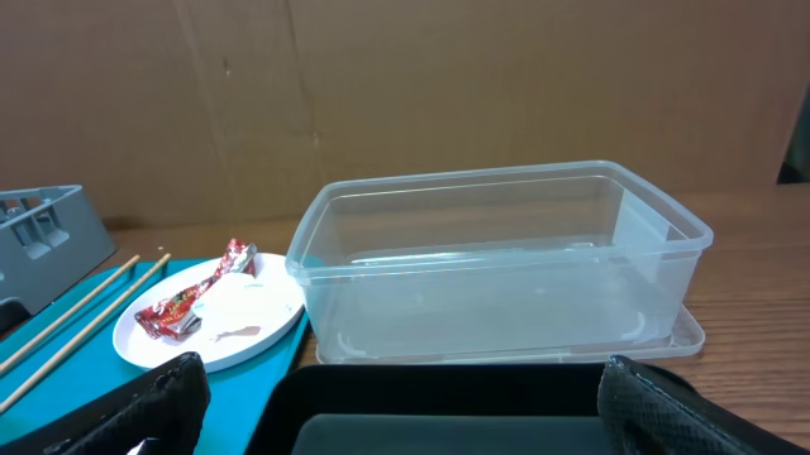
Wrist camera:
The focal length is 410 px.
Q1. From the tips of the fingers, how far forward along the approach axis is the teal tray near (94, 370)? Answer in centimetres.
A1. about 20.7 centimetres

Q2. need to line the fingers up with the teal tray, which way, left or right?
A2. left

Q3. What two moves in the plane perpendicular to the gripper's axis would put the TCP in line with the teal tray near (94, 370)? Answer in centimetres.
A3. left by 28.0 centimetres, then down by 20.2 centimetres

